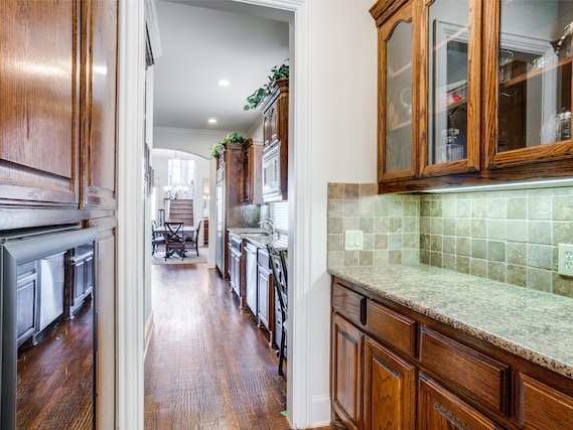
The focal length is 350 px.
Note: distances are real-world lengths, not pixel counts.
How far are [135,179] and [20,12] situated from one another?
1.13 m

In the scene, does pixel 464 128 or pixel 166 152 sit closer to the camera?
pixel 464 128

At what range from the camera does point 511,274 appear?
62.0 inches

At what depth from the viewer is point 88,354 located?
1.04 meters

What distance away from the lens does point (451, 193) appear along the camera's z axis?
1918 millimetres

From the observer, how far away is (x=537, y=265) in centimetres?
146

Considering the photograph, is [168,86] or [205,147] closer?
[168,86]

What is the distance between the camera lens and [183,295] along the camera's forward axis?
16.6 feet

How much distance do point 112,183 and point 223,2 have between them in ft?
3.82

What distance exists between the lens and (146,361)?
2.85 meters

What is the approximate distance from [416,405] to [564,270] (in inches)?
30.3

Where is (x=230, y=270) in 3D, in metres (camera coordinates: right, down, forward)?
(-0.89, 0.87, 5.49)

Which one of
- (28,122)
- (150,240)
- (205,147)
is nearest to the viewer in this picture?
(28,122)

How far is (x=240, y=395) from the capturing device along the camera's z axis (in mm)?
2358

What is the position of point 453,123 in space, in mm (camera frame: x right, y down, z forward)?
(723, -397, 1521)

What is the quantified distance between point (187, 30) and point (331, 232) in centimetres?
248

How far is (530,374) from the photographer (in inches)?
33.8

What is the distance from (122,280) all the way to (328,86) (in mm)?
1514

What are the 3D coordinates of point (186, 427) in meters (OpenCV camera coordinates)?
(-0.58, 1.23, 2.01)

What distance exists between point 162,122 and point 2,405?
6.67 meters

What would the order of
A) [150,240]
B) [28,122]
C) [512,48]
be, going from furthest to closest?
[150,240] > [512,48] > [28,122]

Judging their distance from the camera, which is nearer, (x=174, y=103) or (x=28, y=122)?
(x=28, y=122)

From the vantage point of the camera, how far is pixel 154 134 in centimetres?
703
